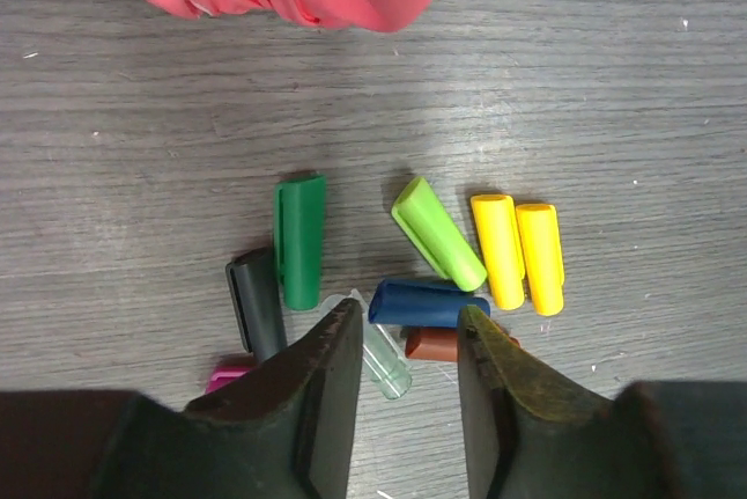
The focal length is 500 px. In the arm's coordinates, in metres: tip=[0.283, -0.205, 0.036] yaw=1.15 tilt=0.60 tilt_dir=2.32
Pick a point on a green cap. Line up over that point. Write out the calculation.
Green cap: at (298, 195)
Spot straight below the gripper: (399, 299)
Offset right in the image ≈ -0.029 m
Offset up in the image ≈ 0.034 m
Image right, in the arm's axes = (cos(yaw), sin(yaw)) = (cos(1.15), sin(1.15)) = (0.408, 0.913)
Image up, in the arm's axes = (-sin(yaw), cos(yaw)) = (-0.913, 0.408)
Move = offset right · image right + offset up · image up = -0.029 · (0.408, 0.913) + 0.034 · (-0.913, 0.408) = (-0.043, -0.013) m
Target = tip + move = (0.283, -0.205) + (-0.043, -0.013) = (0.240, -0.218) m
Distance to move = √((-0.043)² + (-0.013)²) = 0.045 m
Already lined up (within 0.02 m)? 0.045 ≥ 0.02, so no
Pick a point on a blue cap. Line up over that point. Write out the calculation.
Blue cap: at (411, 302)
Spot straight below the gripper: (399, 299)
Offset right in the image ≈ 0.004 m
Offset up in the image ≈ -0.002 m
Image right, in the arm's axes = (cos(yaw), sin(yaw)) = (cos(1.15), sin(1.15)) = (0.408, 0.913)
Image up, in the arm's axes = (-sin(yaw), cos(yaw)) = (-0.913, 0.408)
Move = offset right · image right + offset up · image up = 0.004 · (0.408, 0.913) + (-0.002) · (-0.913, 0.408) = (0.003, 0.003) m
Target = tip + move = (0.283, -0.205) + (0.003, 0.003) = (0.286, -0.202) m
Distance to move = √(0.003² + 0.003²) = 0.004 m
Already lined up (within 0.02 m)? 0.004 < 0.02, so yes
